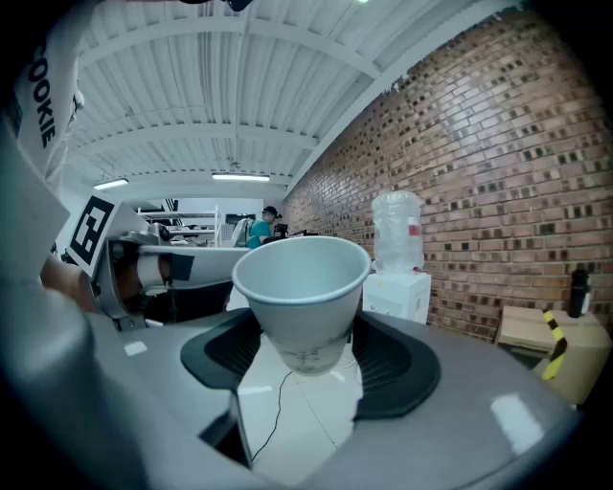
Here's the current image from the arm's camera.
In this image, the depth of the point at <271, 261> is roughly 10 cm.
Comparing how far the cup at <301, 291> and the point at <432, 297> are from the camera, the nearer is the cup at <301, 291>.
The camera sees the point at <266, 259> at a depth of 9 cm.
